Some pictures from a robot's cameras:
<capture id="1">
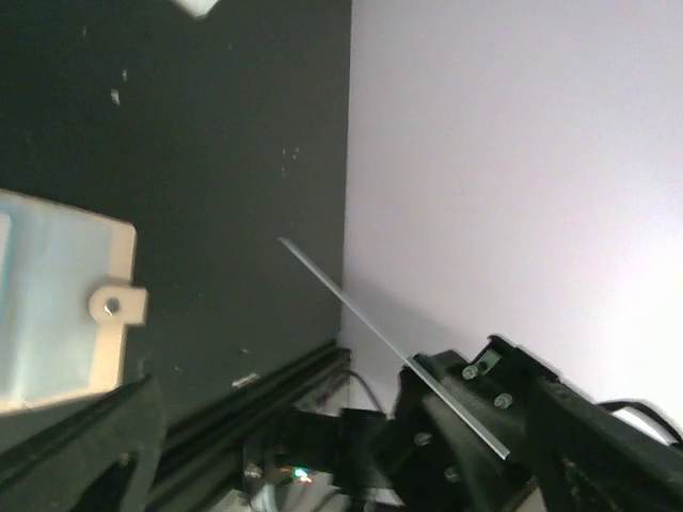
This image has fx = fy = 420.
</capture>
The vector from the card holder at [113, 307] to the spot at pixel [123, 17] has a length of 7.1 inches.
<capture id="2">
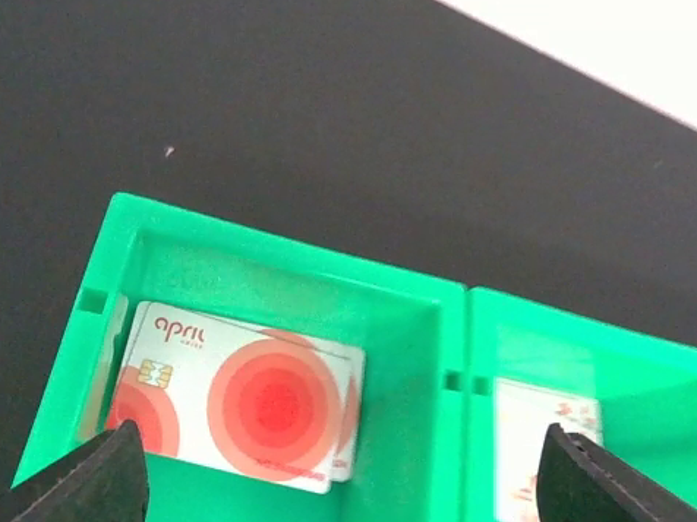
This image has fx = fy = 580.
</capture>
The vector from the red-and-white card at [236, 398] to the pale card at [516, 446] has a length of 4.9 inches.
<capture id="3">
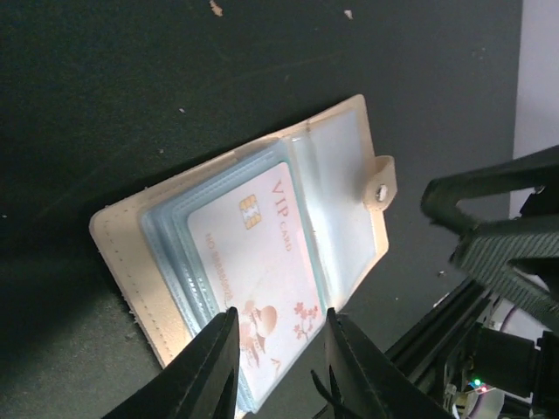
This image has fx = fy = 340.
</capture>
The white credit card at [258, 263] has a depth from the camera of 5.3 inches.
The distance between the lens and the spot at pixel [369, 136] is 8.0 inches.
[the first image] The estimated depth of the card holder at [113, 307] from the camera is 9.8 inches.
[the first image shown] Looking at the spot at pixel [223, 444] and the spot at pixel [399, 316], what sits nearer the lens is the spot at pixel [223, 444].
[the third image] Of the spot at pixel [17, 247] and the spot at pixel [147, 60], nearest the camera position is the spot at pixel [17, 247].
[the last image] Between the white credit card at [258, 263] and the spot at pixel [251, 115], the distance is 2.4 inches.
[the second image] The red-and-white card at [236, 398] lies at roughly 8.7 inches from the camera.
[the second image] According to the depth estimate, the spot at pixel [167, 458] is 8.5 inches from the camera.
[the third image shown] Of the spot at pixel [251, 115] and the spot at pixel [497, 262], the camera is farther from the spot at pixel [251, 115].
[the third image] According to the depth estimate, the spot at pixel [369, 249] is 8.3 inches from the camera.
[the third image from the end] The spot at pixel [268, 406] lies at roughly 18.3 inches from the camera.
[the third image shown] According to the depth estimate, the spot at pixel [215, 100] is 5.0 inches from the camera.
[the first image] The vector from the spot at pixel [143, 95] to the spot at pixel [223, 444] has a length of 11.8 inches.
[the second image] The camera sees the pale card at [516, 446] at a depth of 9.9 inches.
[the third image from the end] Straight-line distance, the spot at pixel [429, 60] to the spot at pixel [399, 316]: 18.7 inches.
